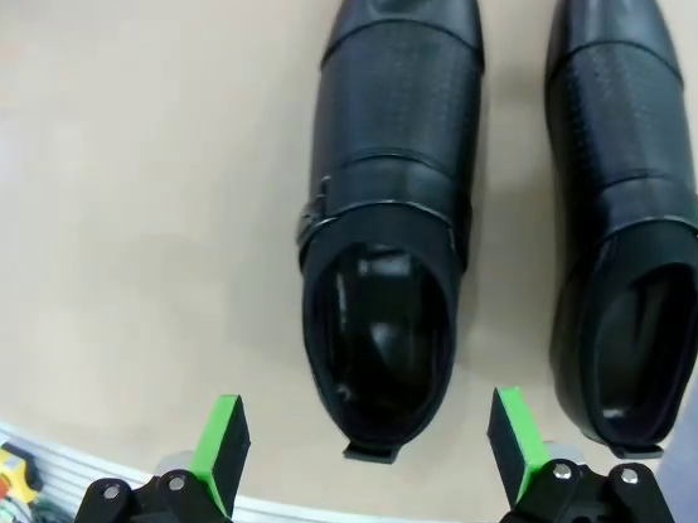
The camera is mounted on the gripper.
Measured from the camera, is the spot at 212,350 farther than the spot at 612,214?
Answer: Yes
Which is nearer to the camera, would you say: the spot at 274,499 or the spot at 82,479?
Answer: The spot at 274,499
closer one? the spot at 663,18 / the spot at 141,22
Answer: The spot at 663,18
how far away is the spot at 490,14 from the camera in this shot
Roughly is fine.
Answer: 9in
Quick check: how far is the spot at 490,14 from the spot at 82,479? Roughly is fine.
Answer: 31in
